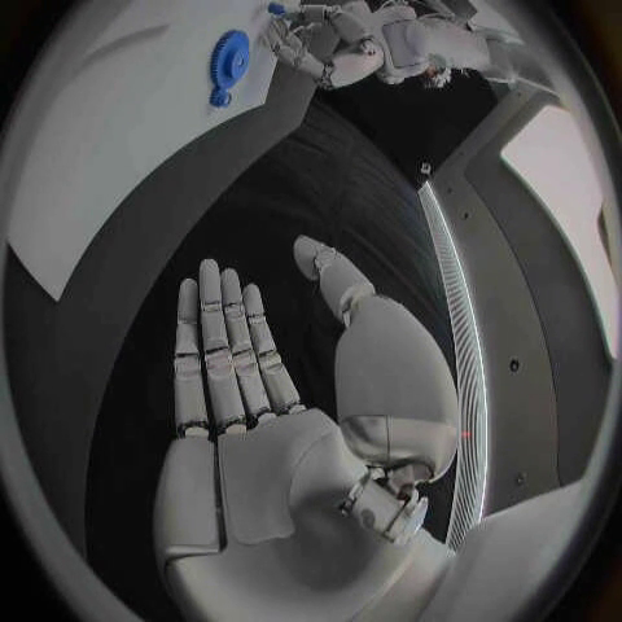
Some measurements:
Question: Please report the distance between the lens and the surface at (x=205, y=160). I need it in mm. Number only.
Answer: 188

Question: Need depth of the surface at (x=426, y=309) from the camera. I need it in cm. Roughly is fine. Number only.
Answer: 122

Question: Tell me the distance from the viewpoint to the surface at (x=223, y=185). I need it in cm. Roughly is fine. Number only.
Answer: 29

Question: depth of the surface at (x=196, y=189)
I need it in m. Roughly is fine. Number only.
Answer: 0.21

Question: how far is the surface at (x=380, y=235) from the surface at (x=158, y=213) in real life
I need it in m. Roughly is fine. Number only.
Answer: 1.24

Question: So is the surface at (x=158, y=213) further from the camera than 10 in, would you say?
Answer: No.

